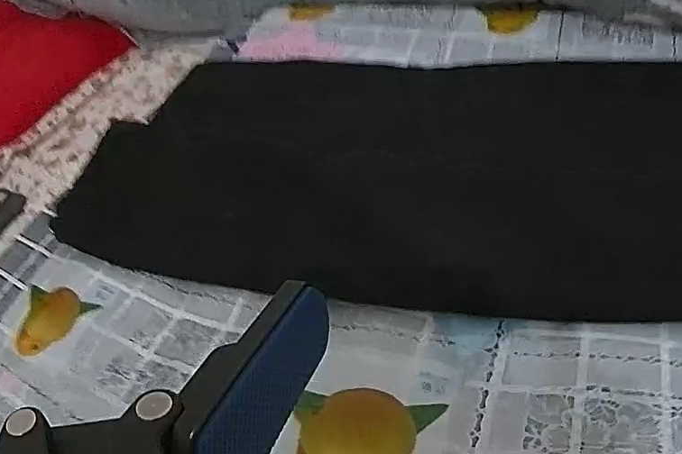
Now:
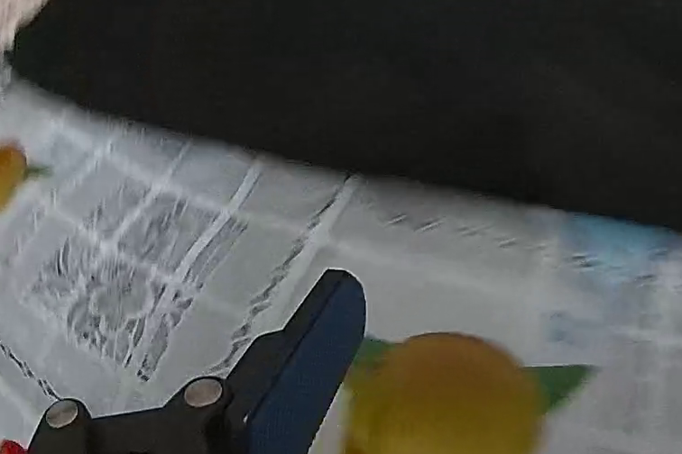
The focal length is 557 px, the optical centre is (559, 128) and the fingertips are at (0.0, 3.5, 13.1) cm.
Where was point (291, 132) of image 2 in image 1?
[267, 273]
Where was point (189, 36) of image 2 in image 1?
[187, 210]
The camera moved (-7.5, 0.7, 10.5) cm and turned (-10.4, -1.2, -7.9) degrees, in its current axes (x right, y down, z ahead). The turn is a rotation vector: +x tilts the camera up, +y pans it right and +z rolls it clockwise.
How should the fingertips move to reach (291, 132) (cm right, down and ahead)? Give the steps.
Match in image 1: (267, 273)
Lens distortion: too large to triangulate
Depth ≈ 20.8 cm
Right of the camera ≈ -10.9 cm
Down from the camera ≈ 0.2 cm
From the fingertips = (right, down, depth) − fingertips = (-10.9, 0.2, 20.8) − (0.0, 3.5, 13.1) = (-10.9, -3.3, 7.7) cm
Is that point where the fingertips would close? no
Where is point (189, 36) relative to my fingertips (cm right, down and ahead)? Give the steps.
Match in image 1: (187, 210)
Lens distortion: too large to triangulate
Depth ≈ 22.7 cm
Right of the camera ≈ -18.2 cm
Down from the camera ≈ -4.6 cm
From the fingertips = (right, down, depth) − fingertips = (-18.2, -4.6, 22.7) − (0.0, 3.5, 13.1) = (-18.2, -8.1, 9.6) cm
Is that point where the fingertips would close? no
